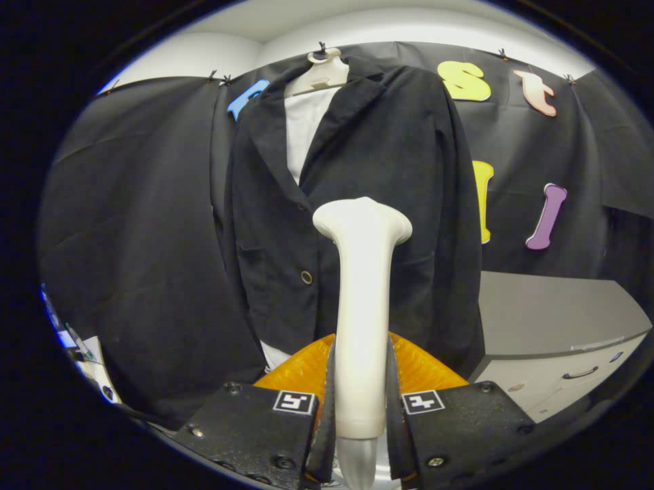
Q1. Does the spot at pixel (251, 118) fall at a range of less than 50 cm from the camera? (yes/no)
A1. Yes.

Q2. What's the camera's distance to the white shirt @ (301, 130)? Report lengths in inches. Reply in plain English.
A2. The camera sees the white shirt @ (301, 130) at a depth of 11.6 in.

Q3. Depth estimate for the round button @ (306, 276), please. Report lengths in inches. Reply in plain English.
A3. The range from the camera to the round button @ (306, 276) is 13.4 in.

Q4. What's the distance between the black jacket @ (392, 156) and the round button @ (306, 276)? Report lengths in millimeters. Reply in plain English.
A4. The segment joining the black jacket @ (392, 156) and the round button @ (306, 276) has a length of 236 mm.

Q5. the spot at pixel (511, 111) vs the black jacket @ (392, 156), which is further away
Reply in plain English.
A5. When the spot at pixel (511, 111) and the black jacket @ (392, 156) are compared by camera distance, the farther is the spot at pixel (511, 111).

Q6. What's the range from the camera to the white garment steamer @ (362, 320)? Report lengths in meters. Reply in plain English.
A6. From the lens, the white garment steamer @ (362, 320) is about 0.115 m away.

